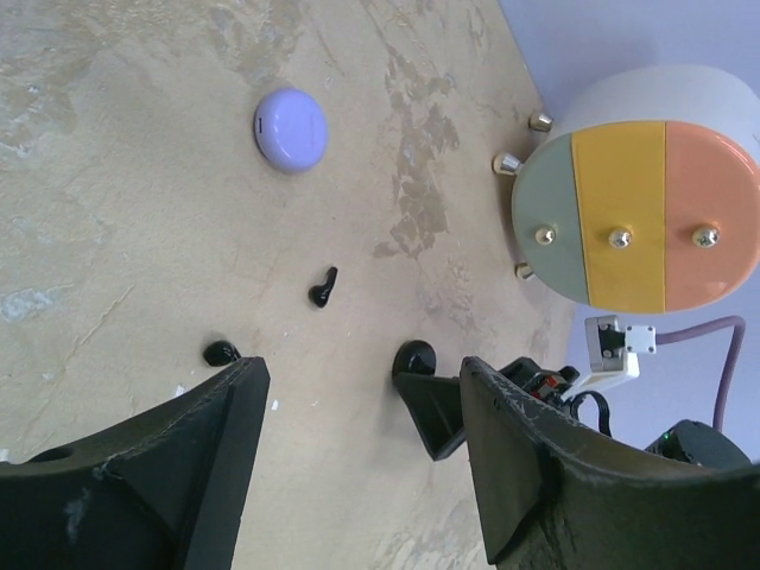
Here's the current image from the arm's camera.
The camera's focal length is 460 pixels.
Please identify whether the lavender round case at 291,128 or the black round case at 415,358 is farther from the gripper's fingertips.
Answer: the black round case
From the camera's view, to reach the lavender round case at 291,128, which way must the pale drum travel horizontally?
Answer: left
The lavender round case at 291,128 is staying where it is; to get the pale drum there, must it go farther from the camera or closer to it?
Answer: closer
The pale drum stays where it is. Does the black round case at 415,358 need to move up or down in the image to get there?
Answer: up
